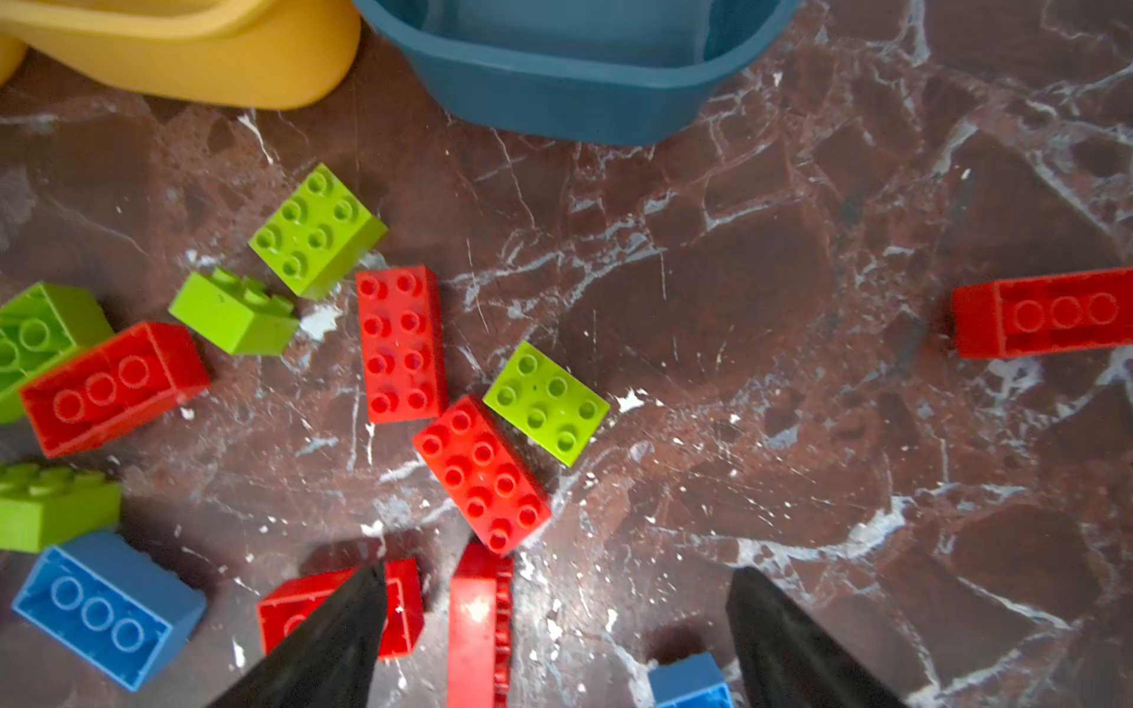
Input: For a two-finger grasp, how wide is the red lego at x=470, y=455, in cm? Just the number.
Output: 3.4
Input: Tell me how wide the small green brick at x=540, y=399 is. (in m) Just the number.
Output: 0.031
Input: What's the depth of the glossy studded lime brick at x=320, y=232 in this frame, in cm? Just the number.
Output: 17.6
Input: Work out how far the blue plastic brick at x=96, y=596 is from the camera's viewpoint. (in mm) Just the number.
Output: 177
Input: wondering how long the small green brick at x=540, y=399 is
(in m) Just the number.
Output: 0.048
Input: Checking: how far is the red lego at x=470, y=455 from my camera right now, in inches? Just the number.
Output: 7.1
